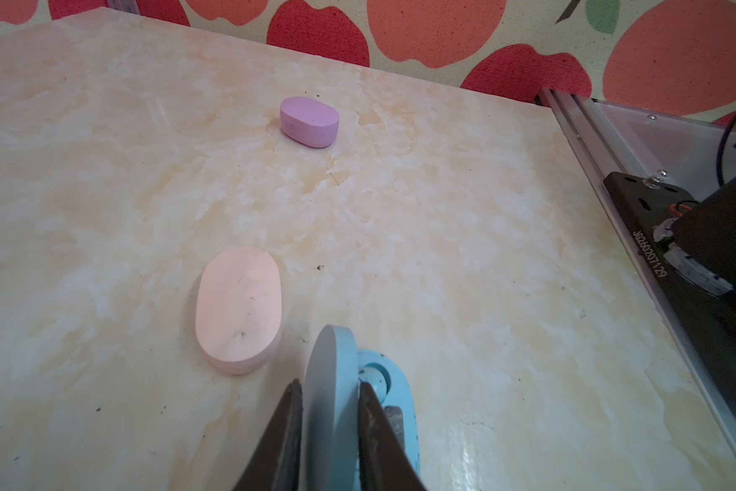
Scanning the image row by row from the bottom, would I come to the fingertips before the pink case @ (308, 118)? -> yes
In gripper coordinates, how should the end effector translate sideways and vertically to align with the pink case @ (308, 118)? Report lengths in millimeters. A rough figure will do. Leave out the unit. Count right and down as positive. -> (-19, -61)
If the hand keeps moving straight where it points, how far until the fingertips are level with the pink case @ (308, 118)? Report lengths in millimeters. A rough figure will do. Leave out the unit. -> 210
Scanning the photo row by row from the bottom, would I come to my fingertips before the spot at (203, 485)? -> no
